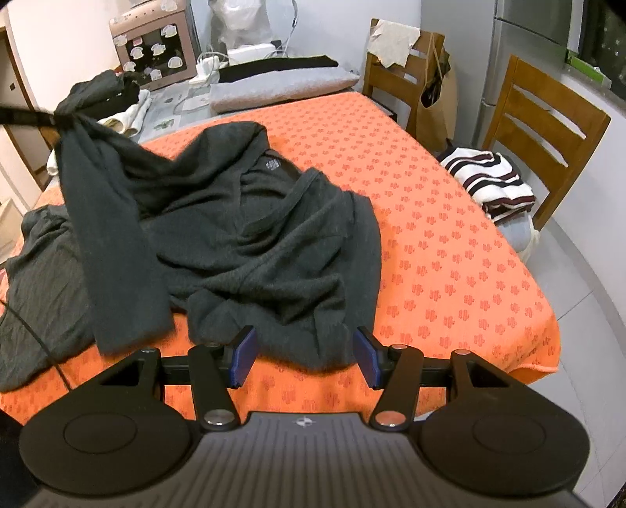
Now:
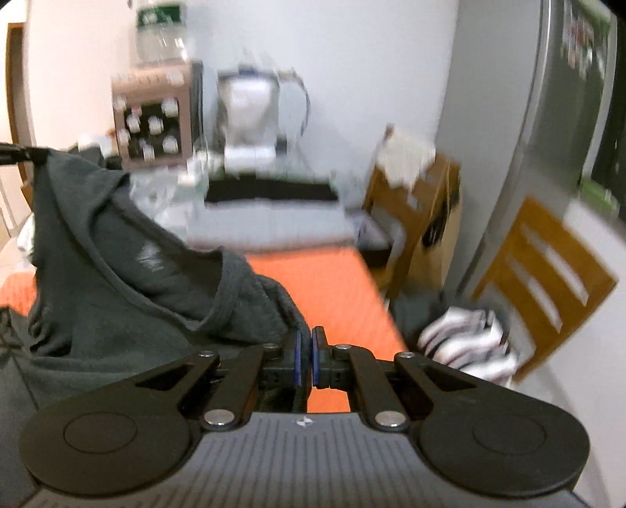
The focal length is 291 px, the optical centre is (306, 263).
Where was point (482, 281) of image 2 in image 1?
[487, 139]
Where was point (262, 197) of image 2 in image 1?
[269, 71]
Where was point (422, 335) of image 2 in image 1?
hidden
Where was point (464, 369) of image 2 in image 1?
[481, 188]
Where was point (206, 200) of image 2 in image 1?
[221, 82]
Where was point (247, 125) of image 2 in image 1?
[243, 27]
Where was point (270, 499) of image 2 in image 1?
on the gripper
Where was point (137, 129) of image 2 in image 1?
[141, 55]
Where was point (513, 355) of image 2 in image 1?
[527, 186]
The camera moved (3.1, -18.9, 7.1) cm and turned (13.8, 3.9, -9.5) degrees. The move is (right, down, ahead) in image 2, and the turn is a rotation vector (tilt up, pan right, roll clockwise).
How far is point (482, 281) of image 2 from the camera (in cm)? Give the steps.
Match in image 1: (487, 139)
Lens distortion: too large to triangulate
Depth by eye ≈ 87.6 cm
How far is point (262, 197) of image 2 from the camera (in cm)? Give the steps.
Match in image 1: (269, 71)
Lens distortion: too large to triangulate
Depth by eye ≈ 62.1 cm
